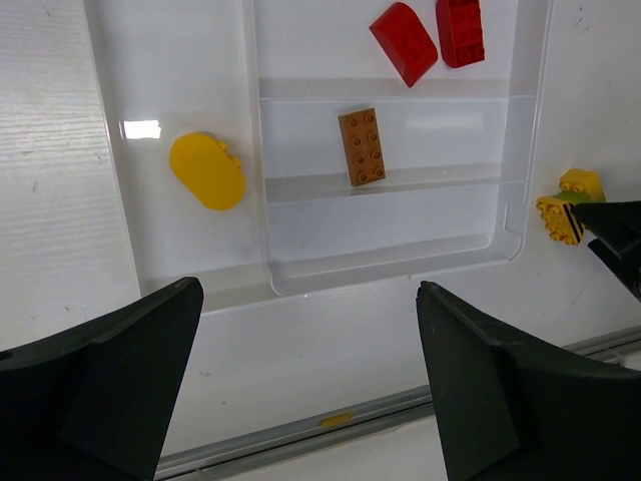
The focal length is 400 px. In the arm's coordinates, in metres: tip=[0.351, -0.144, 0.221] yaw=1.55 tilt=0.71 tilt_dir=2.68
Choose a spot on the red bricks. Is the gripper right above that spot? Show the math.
Red bricks: at (403, 42)
Where the gripper would land: (232, 207)
Error right in the image ~ 0.143 m
Error up in the image ~ 0.135 m
Image right, in the arm's axes = (cos(yaw), sin(yaw)) = (cos(1.55), sin(1.55)) = (0.021, 1.000)
Image up, in the arm's axes = (-sin(yaw), cos(yaw)) = (-1.000, 0.021)
Move = error right * image right + error up * image up = 0.143 * (0.021, 1.000) + 0.135 * (-1.000, 0.021) = (-0.132, 0.146) m
Target = tip + move = (0.351, -0.144) + (-0.132, 0.146) = (0.219, 0.002) m
Length of the move = sqrt((-0.132)**2 + 0.146**2) = 0.197 m
Lined up (within 0.02 m)? 0.197 >= 0.02, so no
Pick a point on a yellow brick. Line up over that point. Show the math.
Yellow brick: at (207, 170)
Where the gripper would land: (232, 207)
Error right in the image ~ -0.021 m
Error up in the image ~ 0.033 m
Image right, in the arm's axes = (cos(yaw), sin(yaw)) = (cos(1.55), sin(1.55)) = (0.021, 1.000)
Image up, in the arm's axes = (-sin(yaw), cos(yaw)) = (-1.000, 0.021)
Move = error right * image right + error up * image up = -0.021 * (0.021, 1.000) + 0.033 * (-1.000, 0.021) = (-0.033, -0.020) m
Target = tip + move = (0.351, -0.144) + (-0.033, -0.020) = (0.318, -0.164) m
Length of the move = sqrt((-0.033)**2 + (-0.020)**2) = 0.039 m
Lined up before moving (within 0.02 m)? 0.039 >= 0.02, so no
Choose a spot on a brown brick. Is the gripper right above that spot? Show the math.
Brown brick: at (361, 147)
Where the gripper would land: (232, 207)
Error right in the image ~ 0.112 m
Error up in the image ~ 0.049 m
Image right, in the arm's axes = (cos(yaw), sin(yaw)) = (cos(1.55), sin(1.55)) = (0.021, 1.000)
Image up, in the arm's axes = (-sin(yaw), cos(yaw)) = (-1.000, 0.021)
Move = error right * image right + error up * image up = 0.112 * (0.021, 1.000) + 0.049 * (-1.000, 0.021) = (-0.047, 0.113) m
Target = tip + move = (0.351, -0.144) + (-0.047, 0.113) = (0.304, -0.031) m
Length of the move = sqrt((-0.047)**2 + 0.113**2) = 0.122 m
Lined up (within 0.02 m)? 0.122 >= 0.02, so no
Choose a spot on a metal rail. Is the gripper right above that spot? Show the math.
Metal rail: at (341, 419)
Where the gripper would land: (232, 207)
Error right in the image ~ 0.110 m
Error up in the image ~ -0.251 m
Image right, in the arm's axes = (cos(yaw), sin(yaw)) = (cos(1.55), sin(1.55)) = (0.021, 1.000)
Image up, in the arm's axes = (-sin(yaw), cos(yaw)) = (-1.000, 0.021)
Move = error right * image right + error up * image up = 0.110 * (0.021, 1.000) + (-0.251) * (-1.000, 0.021) = (0.253, 0.105) m
Target = tip + move = (0.351, -0.144) + (0.253, 0.105) = (0.604, -0.039) m
Length of the move = sqrt(0.253**2 + 0.105**2) = 0.274 m
Lined up (within 0.02 m)? 0.274 >= 0.02, so no
